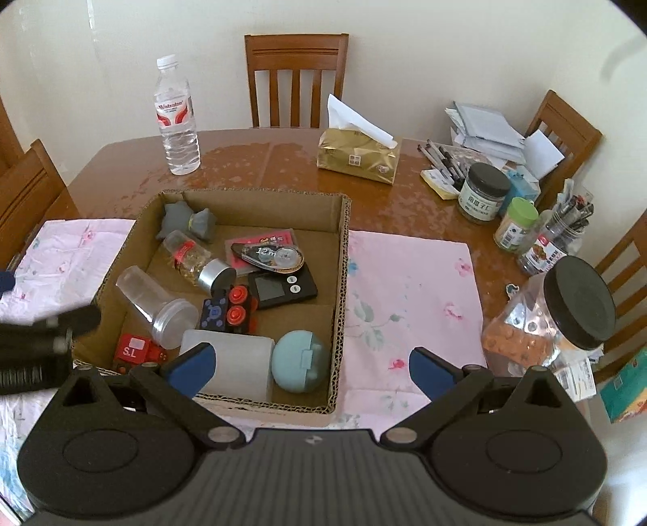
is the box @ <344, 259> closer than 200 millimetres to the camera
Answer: Nope
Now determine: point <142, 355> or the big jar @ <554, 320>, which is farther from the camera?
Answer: point <142, 355>
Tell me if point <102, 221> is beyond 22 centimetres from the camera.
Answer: Yep
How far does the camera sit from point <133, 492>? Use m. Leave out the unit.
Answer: 0.034
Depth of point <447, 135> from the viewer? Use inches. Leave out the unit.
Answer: 46.3
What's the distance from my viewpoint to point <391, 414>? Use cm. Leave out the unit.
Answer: 26.6
